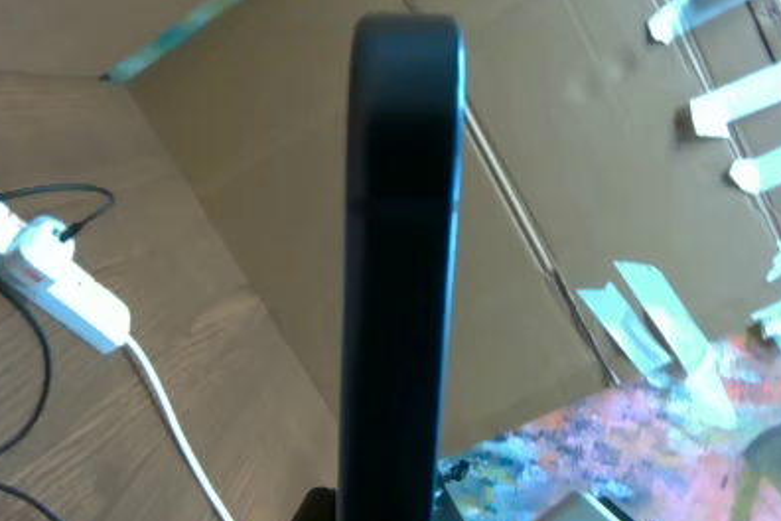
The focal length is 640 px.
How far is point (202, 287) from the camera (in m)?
0.923
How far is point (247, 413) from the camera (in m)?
0.861
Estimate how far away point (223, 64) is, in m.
0.988
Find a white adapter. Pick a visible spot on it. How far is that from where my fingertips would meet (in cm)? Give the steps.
Where the fingertips would meet: pixel (344, 518), depth ≈ 9.5 cm
White adapter: pixel (14, 247), depth ≈ 57.4 cm
Ahead = object depth - fingertip depth = 57.4 - 9.5 = 47.9 cm
Right of the fingertips ≈ -30.1 cm
Down from the fingertips ≈ -7.3 cm
Distance = √(ahead² + right² + down²) = √(47.9² + (-30.1)² + (-7.3)²) = 57.0 cm
